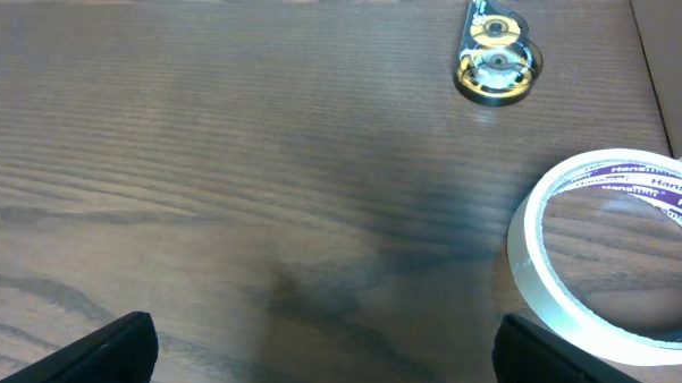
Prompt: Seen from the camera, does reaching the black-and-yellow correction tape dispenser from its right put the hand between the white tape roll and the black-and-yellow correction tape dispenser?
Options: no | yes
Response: yes

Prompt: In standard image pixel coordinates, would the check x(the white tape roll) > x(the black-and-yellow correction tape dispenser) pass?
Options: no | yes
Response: yes

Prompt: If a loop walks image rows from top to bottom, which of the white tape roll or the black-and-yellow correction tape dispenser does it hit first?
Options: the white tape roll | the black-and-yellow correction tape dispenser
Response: the black-and-yellow correction tape dispenser

